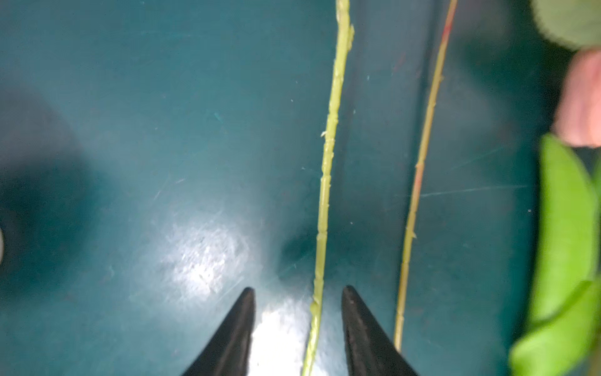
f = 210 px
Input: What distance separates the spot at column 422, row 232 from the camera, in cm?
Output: 10.8 cm
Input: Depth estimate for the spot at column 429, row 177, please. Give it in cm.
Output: 10.8 cm
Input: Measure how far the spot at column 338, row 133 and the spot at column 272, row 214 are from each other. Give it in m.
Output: 0.054 m
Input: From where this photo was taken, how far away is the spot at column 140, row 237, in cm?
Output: 12.0 cm
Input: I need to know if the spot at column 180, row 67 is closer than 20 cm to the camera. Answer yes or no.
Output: yes
